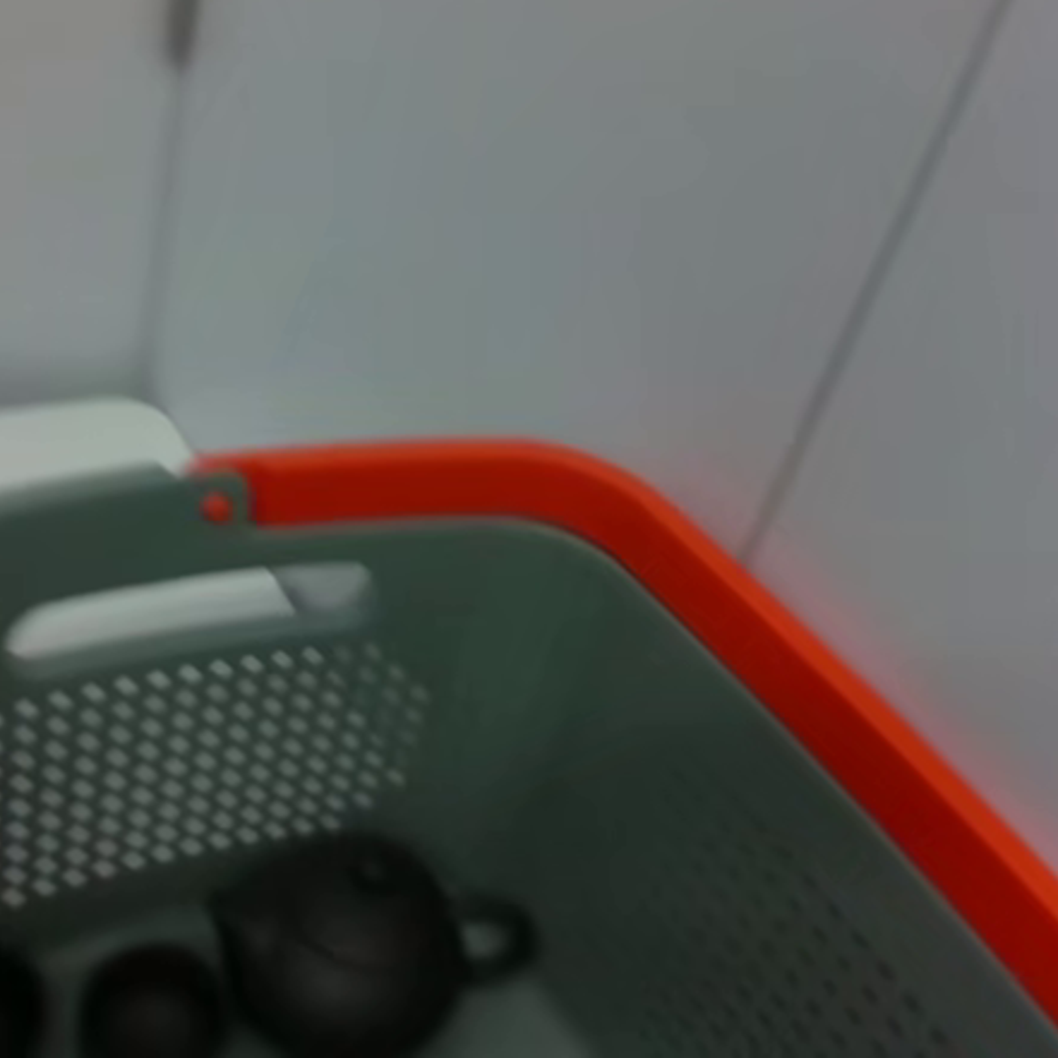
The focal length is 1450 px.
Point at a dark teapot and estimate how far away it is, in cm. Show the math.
Location: (346, 951)
Edge pixels: (247, 1018), (439, 886)
Span in pixels = sqrt((439 - 247)^2 + (1018 - 886)^2) = 233 px
Real span ≈ 7.2 cm
Depth = focal length * real span / span in pixels = 1450 * 7.2 / 233 = 44.8 cm
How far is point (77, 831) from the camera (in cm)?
45.6
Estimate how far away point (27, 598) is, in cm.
39.1
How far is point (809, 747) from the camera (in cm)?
37.9
